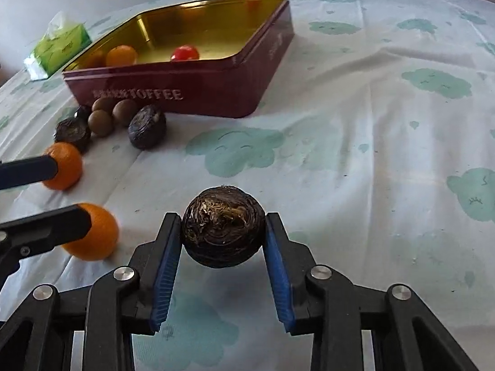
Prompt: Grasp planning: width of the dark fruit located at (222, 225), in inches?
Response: Around 1.4 in, I'd say.

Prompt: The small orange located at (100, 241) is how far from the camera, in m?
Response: Depth: 0.138 m.

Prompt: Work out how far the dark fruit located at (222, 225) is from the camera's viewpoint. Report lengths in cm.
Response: About 10.8 cm.

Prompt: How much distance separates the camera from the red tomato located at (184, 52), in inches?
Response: I'd say 10.8 in.

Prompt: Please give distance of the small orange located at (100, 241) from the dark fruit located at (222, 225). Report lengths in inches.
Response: approx 3.0 in

